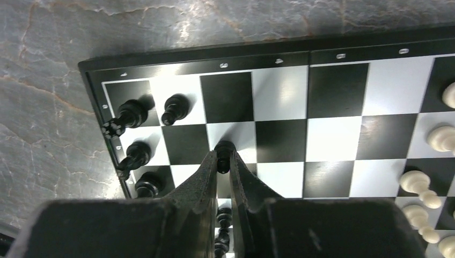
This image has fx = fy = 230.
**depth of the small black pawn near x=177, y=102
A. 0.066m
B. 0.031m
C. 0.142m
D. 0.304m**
C

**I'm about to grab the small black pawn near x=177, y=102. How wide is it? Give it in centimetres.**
1.4cm

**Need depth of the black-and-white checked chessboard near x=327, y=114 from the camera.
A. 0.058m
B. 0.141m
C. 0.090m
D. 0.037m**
B

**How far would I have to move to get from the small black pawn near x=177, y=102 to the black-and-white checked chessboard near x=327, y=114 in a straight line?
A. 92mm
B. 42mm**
A

